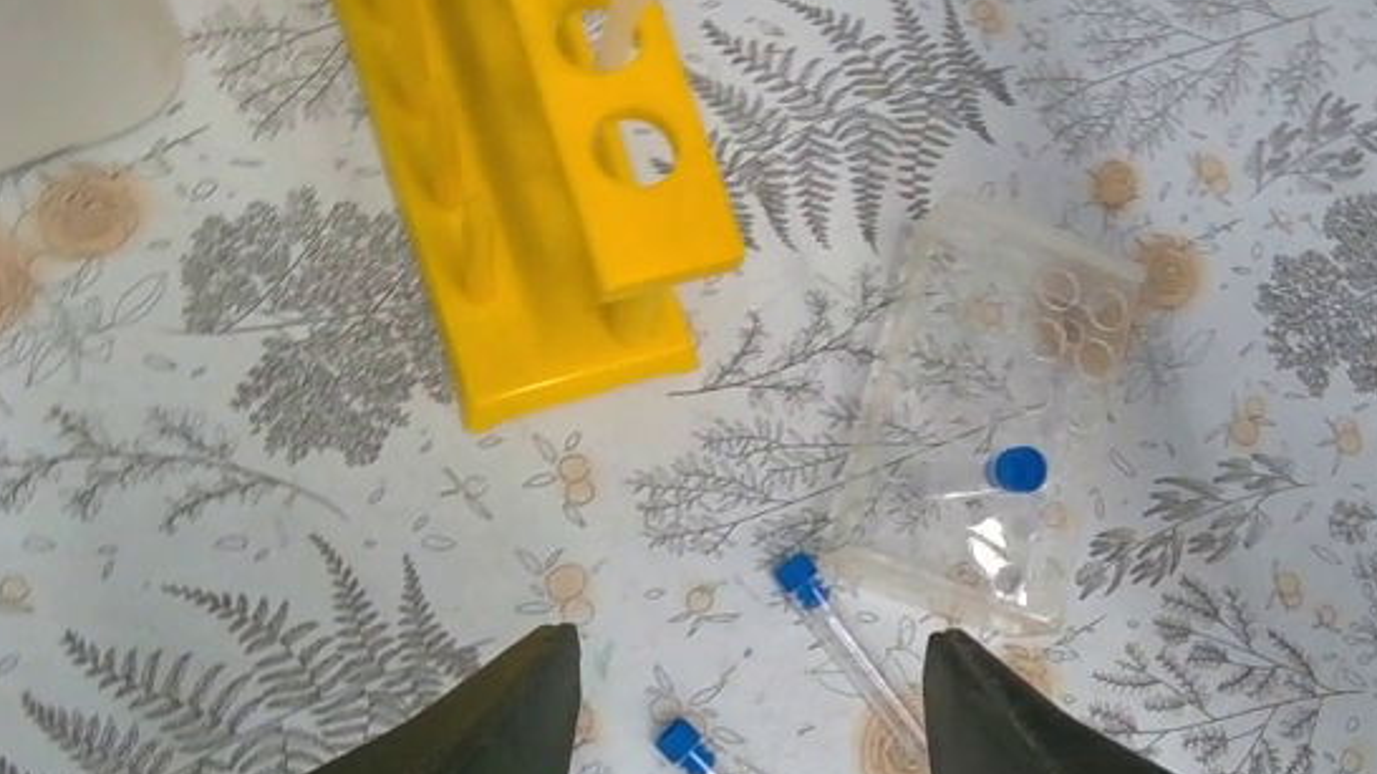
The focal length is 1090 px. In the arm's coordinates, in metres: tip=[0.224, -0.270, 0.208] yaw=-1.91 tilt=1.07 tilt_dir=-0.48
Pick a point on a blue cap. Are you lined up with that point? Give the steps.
Blue cap: at (687, 750)
Going straight down, the gripper lands at: (601, 683)
Error right in the image ≈ 0.026 m
Error up in the image ≈ -0.019 m
Image right, in the arm's axes = (cos(yaw), sin(yaw)) = (cos(-1.91), sin(-1.91)) = (-0.333, -0.943)
Image up, in the arm's axes = (-sin(yaw), cos(yaw)) = (0.943, -0.333)
Move = error right × image right + error up × image up = 0.026 × (-0.333, -0.943) + (-0.019) × (0.943, -0.333) = (-0.027, -0.018) m
New position = tip + move = (0.224, -0.270) + (-0.027, -0.018) = (0.197, -0.288) m
Distance to move = √((-0.027)² + (-0.018)²) = 0.032 m
Lined up (within 0.02 m)? 0.032 ≥ 0.02, so no
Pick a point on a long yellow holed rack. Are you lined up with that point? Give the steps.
Long yellow holed rack: at (493, 187)
Going straight down, the gripper lands at: (601, 683)
Error right in the image ≈ -0.041 m
Error up in the image ≈ 0.155 m
Image right, in the arm's axes = (cos(yaw), sin(yaw)) = (cos(-1.91), sin(-1.91)) = (-0.333, -0.943)
Image up, in the arm's axes = (-sin(yaw), cos(yaw)) = (0.943, -0.333)
Move = error right × image right + error up × image up = -0.041 × (-0.333, -0.943) + 0.155 × (0.943, -0.333) = (0.160, -0.013) m
New position = tip + move = (0.224, -0.270) + (0.160, -0.013) = (0.384, -0.283) m
Distance to move = √(0.160² + (-0.013)²) = 0.161 m
Lined up (within 0.02 m)? 0.161 ≥ 0.02, so no
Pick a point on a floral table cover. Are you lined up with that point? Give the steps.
Floral table cover: at (122, 540)
Going straight down, the gripper lands at: (601, 683)
Error right in the image ≈ -0.141 m
Error up in the image ≈ 0.040 m
Image right, in the arm's axes = (cos(yaw), sin(yaw)) = (cos(-1.91), sin(-1.91)) = (-0.333, -0.943)
Image up, in the arm's axes = (-sin(yaw), cos(yaw)) = (0.943, -0.333)
Move = error right × image right + error up × image up = -0.141 × (-0.333, -0.943) + 0.040 × (0.943, -0.333) = (0.085, 0.120) m
New position = tip + move = (0.224, -0.270) + (0.085, 0.120) = (0.309, -0.150) m
Distance to move = √(0.085² + 0.120²) = 0.147 m
Lined up (within 0.02 m)? 0.147 ≥ 0.02, so no
